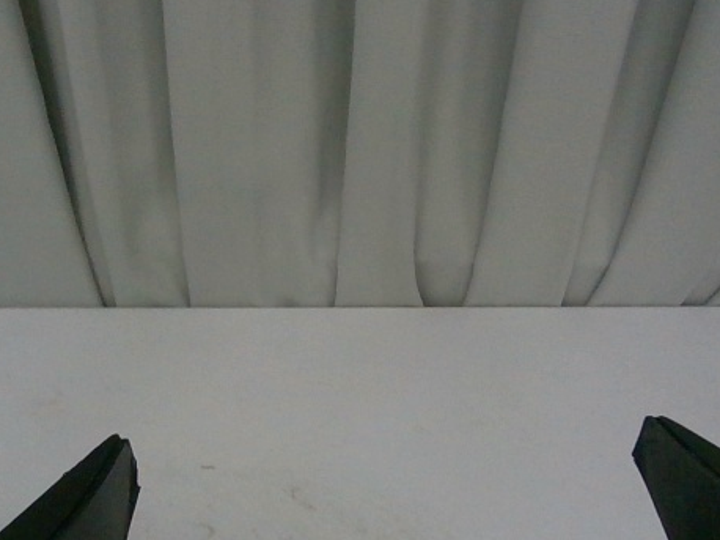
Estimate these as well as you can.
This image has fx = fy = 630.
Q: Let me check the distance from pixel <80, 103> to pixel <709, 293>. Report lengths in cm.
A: 56.8 cm
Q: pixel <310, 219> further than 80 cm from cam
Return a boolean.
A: false
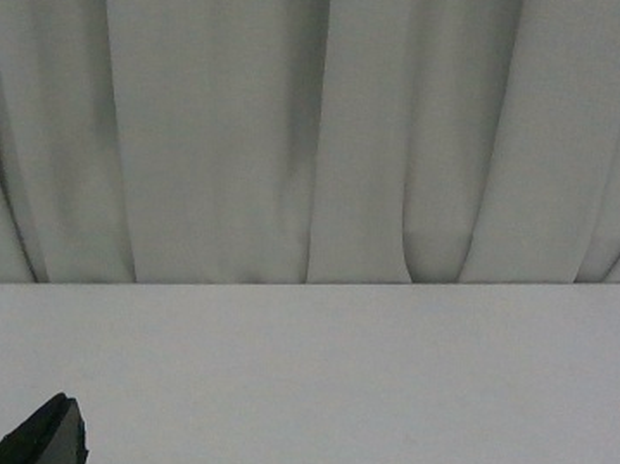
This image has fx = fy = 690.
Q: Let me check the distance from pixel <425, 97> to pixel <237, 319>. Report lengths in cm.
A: 22.2 cm
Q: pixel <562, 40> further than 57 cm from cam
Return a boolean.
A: false
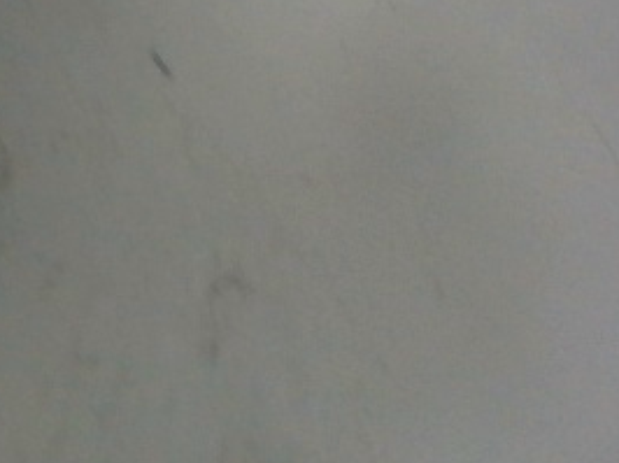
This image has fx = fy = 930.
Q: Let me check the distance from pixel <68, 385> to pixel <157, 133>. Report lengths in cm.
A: 7.3 cm
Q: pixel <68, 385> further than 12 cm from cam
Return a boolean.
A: true
